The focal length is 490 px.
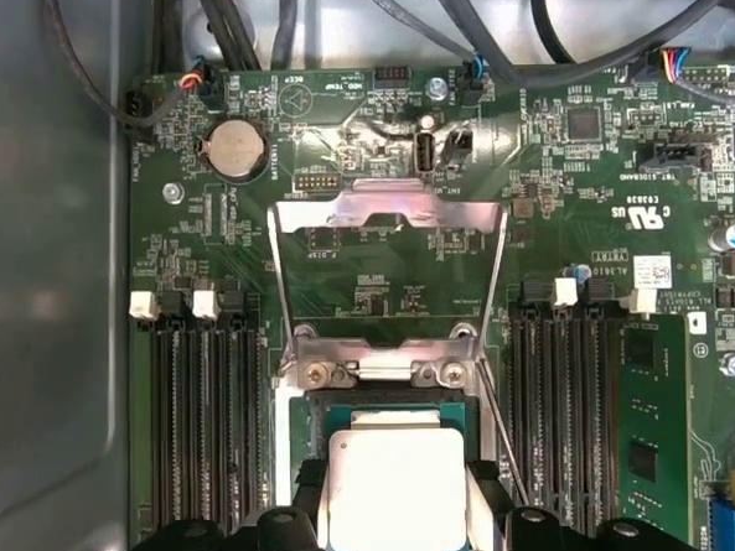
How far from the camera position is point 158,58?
0.631 feet

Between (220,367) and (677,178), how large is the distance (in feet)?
0.567

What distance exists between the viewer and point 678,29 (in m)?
0.163

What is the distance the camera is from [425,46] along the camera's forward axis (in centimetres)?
19.0

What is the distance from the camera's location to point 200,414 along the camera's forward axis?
0.556ft

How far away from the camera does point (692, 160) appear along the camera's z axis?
164 millimetres

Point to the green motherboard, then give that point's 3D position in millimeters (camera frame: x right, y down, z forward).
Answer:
(594, 208), at (79, -23, 172)

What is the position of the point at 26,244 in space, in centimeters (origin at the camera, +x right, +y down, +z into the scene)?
(-8.9, -0.8, 12.8)

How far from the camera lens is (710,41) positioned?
18.6 cm

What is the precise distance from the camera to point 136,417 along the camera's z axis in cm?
17.0

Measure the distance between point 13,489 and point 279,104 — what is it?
0.140 m

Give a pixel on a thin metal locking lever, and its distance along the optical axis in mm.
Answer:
(501, 432), 166 mm

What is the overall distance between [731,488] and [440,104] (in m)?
0.163

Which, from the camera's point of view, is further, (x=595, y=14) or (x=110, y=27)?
(x=595, y=14)

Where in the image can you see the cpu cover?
(391, 201)

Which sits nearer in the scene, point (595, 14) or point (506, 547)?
point (506, 547)

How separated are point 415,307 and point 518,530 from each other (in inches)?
3.27

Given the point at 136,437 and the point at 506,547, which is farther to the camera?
the point at 136,437

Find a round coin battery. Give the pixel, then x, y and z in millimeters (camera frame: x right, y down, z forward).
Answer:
(237,147), at (-45, -44, 171)

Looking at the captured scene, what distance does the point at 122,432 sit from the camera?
0.552 ft

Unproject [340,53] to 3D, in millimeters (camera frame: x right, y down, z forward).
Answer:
(-11, -86, 192)
